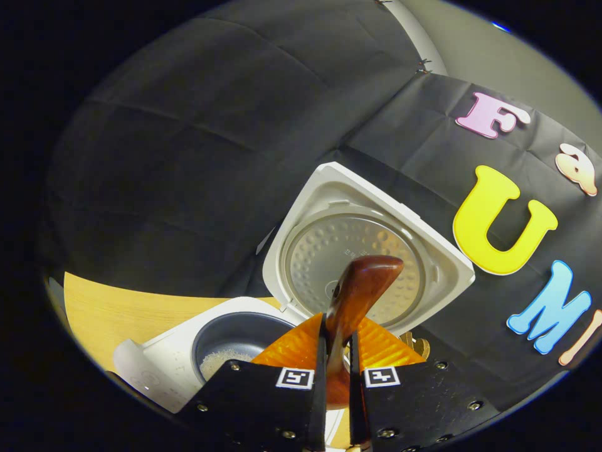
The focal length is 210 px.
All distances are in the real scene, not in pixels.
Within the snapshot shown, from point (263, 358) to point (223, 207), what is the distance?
2.177 feet

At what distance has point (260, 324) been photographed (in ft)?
0.861

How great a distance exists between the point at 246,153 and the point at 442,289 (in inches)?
24.50

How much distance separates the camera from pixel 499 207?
35.8 centimetres

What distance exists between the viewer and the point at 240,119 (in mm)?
501

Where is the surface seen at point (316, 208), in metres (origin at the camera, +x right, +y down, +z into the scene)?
(0.017, -0.022, 0.217)

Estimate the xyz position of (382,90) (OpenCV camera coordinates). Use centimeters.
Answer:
(28.5, -60.8, 57.2)

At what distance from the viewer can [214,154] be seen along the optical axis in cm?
54.1

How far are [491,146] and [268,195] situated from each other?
819mm

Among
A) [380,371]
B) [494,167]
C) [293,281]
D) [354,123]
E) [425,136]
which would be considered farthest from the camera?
[354,123]

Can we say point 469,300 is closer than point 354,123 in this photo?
Yes

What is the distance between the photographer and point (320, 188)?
0.203 metres

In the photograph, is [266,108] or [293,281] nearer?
[293,281]

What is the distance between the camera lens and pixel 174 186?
0.534 metres

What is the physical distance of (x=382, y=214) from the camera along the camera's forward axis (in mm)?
188

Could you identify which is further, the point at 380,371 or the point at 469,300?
the point at 469,300

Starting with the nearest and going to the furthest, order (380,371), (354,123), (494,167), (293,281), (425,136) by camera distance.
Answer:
(380,371) → (293,281) → (494,167) → (425,136) → (354,123)

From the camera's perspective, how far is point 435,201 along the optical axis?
49.2 cm

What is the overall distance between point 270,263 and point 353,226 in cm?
12.2

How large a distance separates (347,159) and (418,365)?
695 mm

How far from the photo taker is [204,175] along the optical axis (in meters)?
0.569

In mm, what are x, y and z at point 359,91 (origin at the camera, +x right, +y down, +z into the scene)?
(183, -560, 558)

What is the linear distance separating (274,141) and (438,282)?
2.013ft
